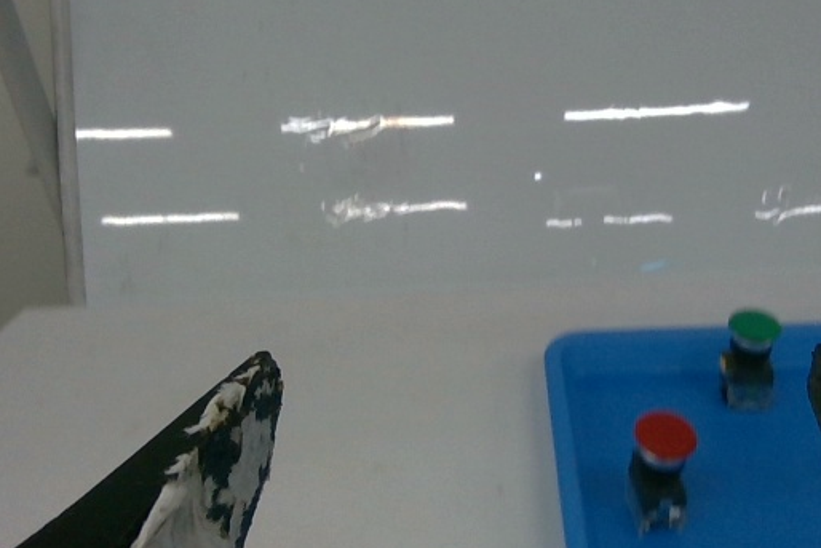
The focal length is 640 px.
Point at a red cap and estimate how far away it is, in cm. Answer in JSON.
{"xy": [665, 435], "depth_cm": 39.2}
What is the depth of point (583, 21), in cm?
70.1
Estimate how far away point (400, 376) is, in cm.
57.5
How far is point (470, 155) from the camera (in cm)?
71.1
